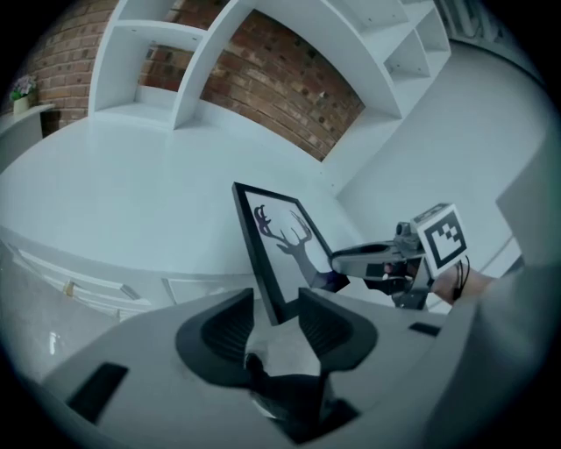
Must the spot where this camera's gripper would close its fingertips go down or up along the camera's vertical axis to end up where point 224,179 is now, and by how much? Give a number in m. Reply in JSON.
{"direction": "up", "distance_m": 0.136}

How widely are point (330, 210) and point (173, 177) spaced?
446 mm

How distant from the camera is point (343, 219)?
46.5 cm

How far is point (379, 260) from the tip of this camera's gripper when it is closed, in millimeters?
125

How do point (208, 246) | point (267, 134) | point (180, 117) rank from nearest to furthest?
1. point (208, 246)
2. point (180, 117)
3. point (267, 134)

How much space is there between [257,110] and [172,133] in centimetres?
43.7

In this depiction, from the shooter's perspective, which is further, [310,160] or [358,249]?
[310,160]

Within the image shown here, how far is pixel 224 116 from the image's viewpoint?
418mm

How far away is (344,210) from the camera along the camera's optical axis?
1.895 ft

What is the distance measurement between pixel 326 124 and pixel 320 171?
0.277m

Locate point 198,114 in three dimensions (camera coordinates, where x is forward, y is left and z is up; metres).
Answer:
(0.377, 0.311, 0.428)

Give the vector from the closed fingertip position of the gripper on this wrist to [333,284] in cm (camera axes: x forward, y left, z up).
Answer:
(5.4, -6.6, -2.8)

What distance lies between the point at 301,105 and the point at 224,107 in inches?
14.32

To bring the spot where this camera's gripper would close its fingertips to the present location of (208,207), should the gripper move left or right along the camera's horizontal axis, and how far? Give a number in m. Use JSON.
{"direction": "left", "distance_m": 0.101}

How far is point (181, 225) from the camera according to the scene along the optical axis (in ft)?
0.410

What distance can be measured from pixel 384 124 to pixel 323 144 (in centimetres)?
36.6

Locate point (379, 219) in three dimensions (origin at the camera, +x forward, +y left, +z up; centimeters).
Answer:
(59.2, -52.7, 2.6)

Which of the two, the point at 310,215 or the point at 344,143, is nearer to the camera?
the point at 310,215

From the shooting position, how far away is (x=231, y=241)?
15.0 centimetres

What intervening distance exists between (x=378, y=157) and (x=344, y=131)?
33.7cm

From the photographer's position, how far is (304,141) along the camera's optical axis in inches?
27.00

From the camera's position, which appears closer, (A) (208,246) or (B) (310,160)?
(A) (208,246)

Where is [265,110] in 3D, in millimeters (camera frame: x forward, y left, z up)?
(508, 64, 535)

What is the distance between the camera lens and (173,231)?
116 millimetres

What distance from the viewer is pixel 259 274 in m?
0.131

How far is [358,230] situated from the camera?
51.9 cm

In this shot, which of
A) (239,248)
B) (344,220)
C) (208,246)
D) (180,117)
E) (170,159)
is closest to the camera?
(208,246)
